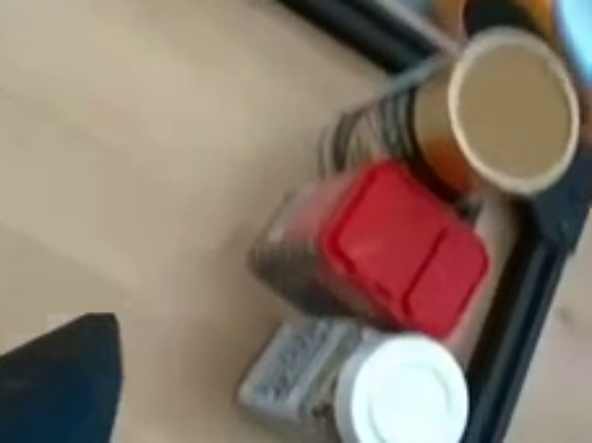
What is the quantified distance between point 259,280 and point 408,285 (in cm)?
8.5

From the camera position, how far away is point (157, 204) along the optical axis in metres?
0.361

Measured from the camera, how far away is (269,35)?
1.276 feet

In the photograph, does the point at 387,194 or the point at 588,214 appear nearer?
the point at 387,194

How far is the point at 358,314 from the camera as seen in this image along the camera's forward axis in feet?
1.092

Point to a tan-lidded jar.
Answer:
[509, 113]

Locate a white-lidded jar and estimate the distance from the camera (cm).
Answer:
[402,400], 27.7 cm

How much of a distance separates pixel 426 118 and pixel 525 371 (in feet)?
0.512

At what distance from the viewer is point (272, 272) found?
0.365m

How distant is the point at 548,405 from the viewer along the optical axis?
1.398 feet

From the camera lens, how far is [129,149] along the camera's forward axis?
0.359 meters

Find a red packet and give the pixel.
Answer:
(379,246)

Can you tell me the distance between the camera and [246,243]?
374 mm

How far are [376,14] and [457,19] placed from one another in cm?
94.2

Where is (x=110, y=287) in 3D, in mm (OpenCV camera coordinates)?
(-75, 27, 350)

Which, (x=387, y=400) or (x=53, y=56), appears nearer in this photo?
(x=387, y=400)

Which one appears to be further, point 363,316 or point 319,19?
point 319,19

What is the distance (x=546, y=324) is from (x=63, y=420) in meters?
0.374

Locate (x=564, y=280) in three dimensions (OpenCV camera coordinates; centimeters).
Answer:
(14.1, 3.1, 43.8)

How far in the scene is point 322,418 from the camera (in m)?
0.291
